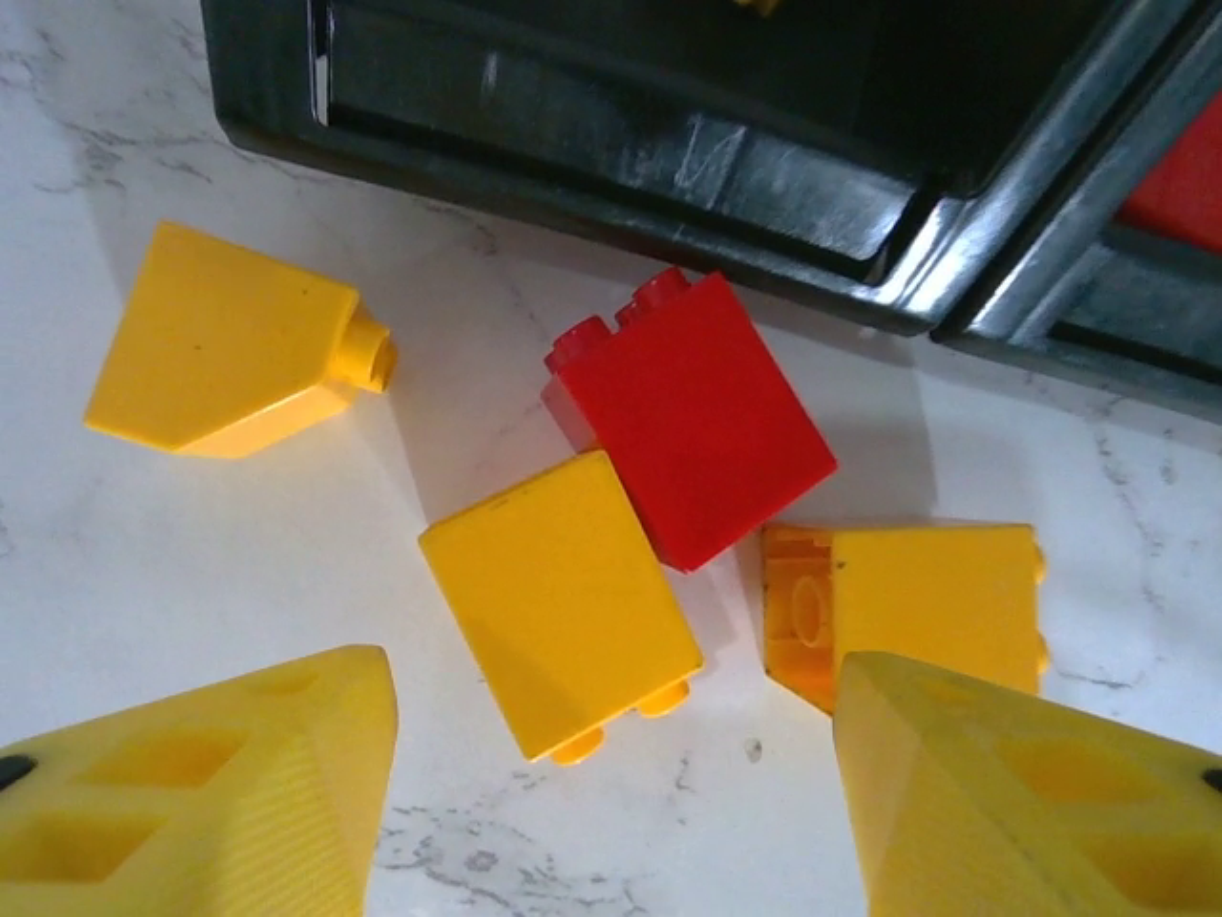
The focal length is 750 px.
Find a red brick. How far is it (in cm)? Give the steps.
Location: (692, 440)
Opposite edges: (617, 315), (758, 526)
Size in pixels = √((758 − 617)² + (526 − 315)²) = 254 px
Physical size ≈ 4.1 cm
Depth = focal length × physical size / size in pixels = 750 × 4.1 / 254 = 12.1 cm
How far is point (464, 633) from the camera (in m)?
0.112
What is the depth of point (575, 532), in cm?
11.5
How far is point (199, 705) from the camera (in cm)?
7.4
